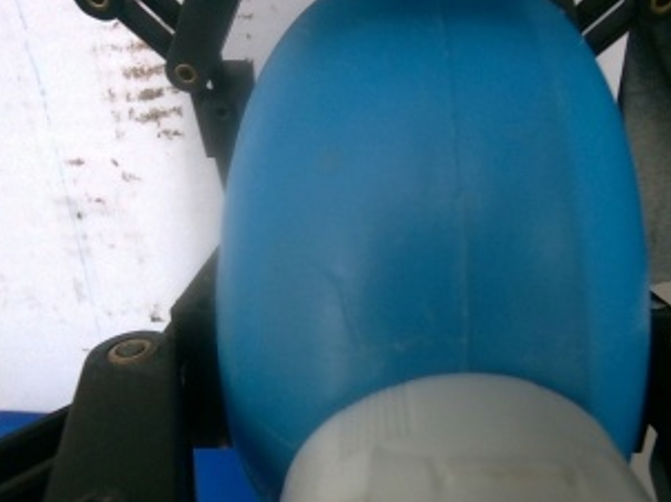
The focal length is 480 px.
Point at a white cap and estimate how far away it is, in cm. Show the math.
Position in the image: (469, 449)
Edges: (307, 442), (609, 442)
Apparent size = 609 - 307 = 302 px
Physical size ≈ 3.6 cm
Distance from the camera = focal length · physical size / apparent size = 480 · 3.6 / 302 = 5.7 cm
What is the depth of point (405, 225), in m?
0.067
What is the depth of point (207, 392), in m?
0.085
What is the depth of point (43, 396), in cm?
32.9
